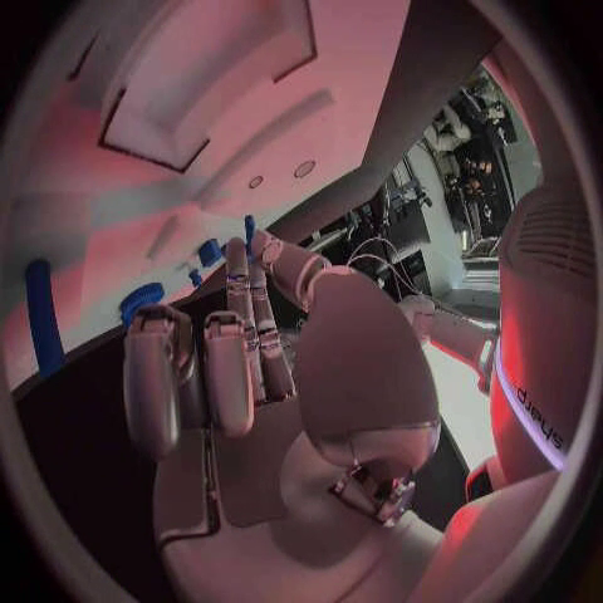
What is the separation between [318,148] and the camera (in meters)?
0.127

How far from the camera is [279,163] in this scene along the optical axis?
118mm

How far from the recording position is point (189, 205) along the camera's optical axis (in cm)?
10.1

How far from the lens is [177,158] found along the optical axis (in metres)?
0.049

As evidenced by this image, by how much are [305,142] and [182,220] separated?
0.354ft

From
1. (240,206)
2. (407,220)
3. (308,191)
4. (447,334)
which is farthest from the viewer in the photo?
(407,220)

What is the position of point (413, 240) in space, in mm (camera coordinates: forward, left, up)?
(1232, -1001, 416)

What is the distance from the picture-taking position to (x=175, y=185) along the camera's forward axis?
0.252 feet

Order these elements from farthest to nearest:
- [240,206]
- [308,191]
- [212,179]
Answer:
[308,191]
[240,206]
[212,179]

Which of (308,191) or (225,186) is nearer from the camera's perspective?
(225,186)

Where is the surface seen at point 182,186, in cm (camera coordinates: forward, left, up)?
(8.2, 7.3, 5.7)

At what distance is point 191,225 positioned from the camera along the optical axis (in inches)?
4.88

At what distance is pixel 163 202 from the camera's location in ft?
0.265

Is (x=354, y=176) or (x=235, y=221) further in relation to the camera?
(x=354, y=176)

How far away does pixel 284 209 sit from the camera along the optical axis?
232 mm

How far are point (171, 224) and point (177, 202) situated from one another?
21 millimetres

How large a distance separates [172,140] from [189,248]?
0.426 ft

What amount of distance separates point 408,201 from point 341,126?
1540 millimetres

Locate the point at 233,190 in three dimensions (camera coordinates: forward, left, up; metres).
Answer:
(0.116, 0.051, 0.069)

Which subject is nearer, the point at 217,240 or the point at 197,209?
the point at 197,209

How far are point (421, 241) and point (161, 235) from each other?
1.640m

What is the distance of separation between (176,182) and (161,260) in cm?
9.2

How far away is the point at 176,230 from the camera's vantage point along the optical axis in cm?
11.5
